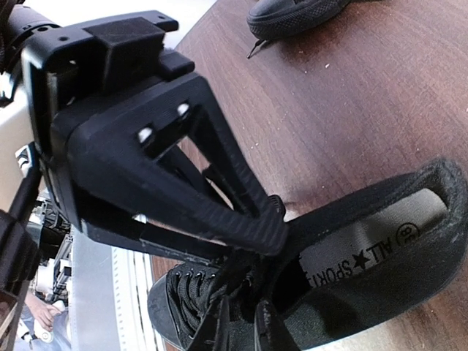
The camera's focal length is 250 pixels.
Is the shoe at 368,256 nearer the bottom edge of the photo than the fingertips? No
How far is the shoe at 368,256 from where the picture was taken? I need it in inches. 4 inches
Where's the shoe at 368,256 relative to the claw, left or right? Right
